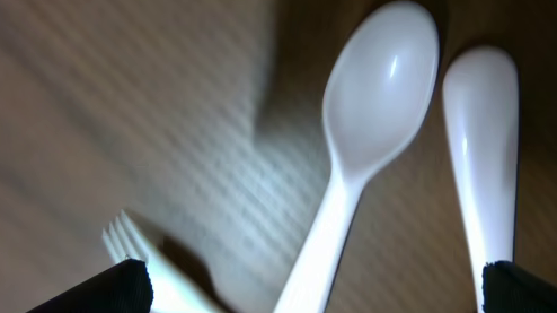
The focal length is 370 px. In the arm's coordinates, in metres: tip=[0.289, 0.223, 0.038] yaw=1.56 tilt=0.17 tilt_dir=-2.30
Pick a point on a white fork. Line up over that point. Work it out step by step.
White fork: pixel (180, 302)
Going straight down, the gripper lands at: (324, 197)
Error right in the picture ≈ -0.065 m
Error up in the picture ≈ -0.059 m
Picture right, in the arm's axes = (cos(yaw), sin(yaw)) = (cos(1.56), sin(1.56)) = (0.011, 1.000)
Picture up, in the arm's axes = (-sin(yaw), cos(yaw)) = (-1.000, 0.011)
Move = error right · picture right + error up · picture up = -0.065 · (0.011, 1.000) + (-0.059) · (-1.000, 0.011) = (0.058, -0.066) m
Target = tip + move = (0.289, 0.223) + (0.058, -0.066) = (0.347, 0.157) m
Length of the move = √(0.058² + (-0.066)²) = 0.088 m
Already lined up (within 0.02 m)? 0.088 ≥ 0.02, so no
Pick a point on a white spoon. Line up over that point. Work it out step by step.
White spoon: pixel (379, 89)
Going straight down, the gripper lands at: (324, 197)
Error right in the picture ≈ 0.017 m
Error up in the picture ≈ 0.042 m
Picture right, in the arm's axes = (cos(yaw), sin(yaw)) = (cos(1.56), sin(1.56)) = (0.011, 1.000)
Picture up, in the arm's axes = (-sin(yaw), cos(yaw)) = (-1.000, 0.011)
Move = error right · picture right + error up · picture up = 0.017 · (0.011, 1.000) + 0.042 · (-1.000, 0.011) = (-0.042, 0.017) m
Target = tip + move = (0.289, 0.223) + (-0.042, 0.017) = (0.247, 0.240) m
Length of the move = √((-0.042)² + 0.017²) = 0.045 m
Already lined up (within 0.02 m)? 0.045 ≥ 0.02, so no
